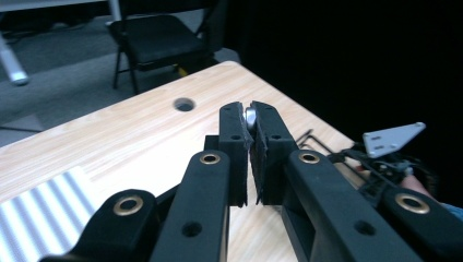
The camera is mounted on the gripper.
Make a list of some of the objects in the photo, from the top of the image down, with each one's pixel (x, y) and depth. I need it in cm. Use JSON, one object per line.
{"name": "black folding chair", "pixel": [147, 32], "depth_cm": 121.0}
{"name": "blue striped cloth", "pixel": [49, 217], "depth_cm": 33.9}

